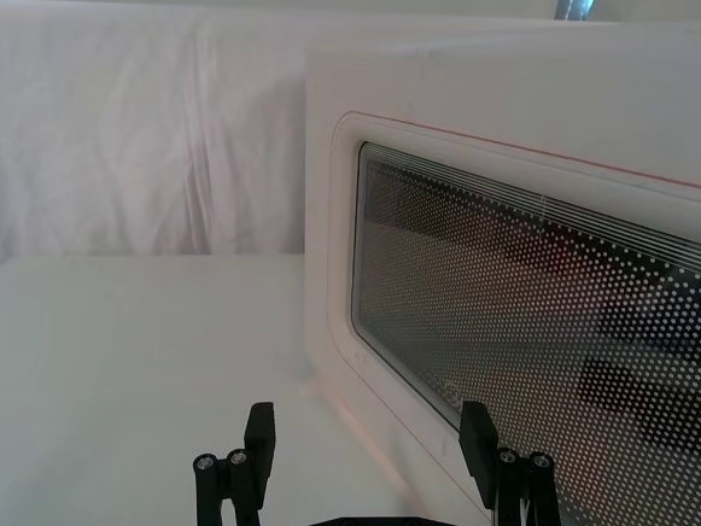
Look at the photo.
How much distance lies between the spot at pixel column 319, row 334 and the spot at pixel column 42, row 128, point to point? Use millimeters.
About 494 mm apart.

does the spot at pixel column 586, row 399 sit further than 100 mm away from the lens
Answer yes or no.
yes

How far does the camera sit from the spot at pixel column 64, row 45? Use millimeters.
Maybe 565 mm.

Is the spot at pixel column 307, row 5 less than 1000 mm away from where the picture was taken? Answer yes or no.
yes

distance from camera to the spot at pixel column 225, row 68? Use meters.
Approximately 0.599 m.

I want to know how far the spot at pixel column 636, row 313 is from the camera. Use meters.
It's 0.157 m away.

